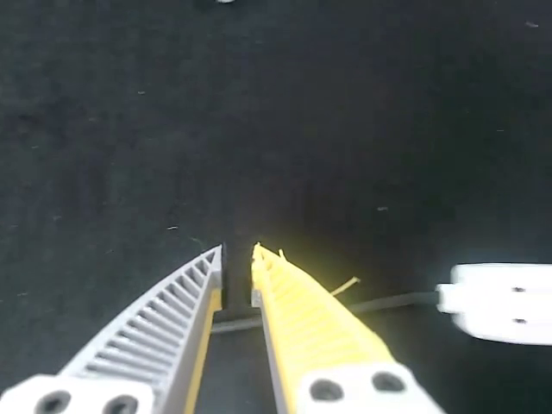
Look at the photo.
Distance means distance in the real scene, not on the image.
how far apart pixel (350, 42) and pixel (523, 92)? Approximately 0.083 m.
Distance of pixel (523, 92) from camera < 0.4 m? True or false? True.
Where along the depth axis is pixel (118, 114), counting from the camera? Approximately 0.180 m.
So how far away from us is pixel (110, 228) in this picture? Approximately 0.175 m.
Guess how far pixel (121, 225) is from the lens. Approximately 0.175 m.
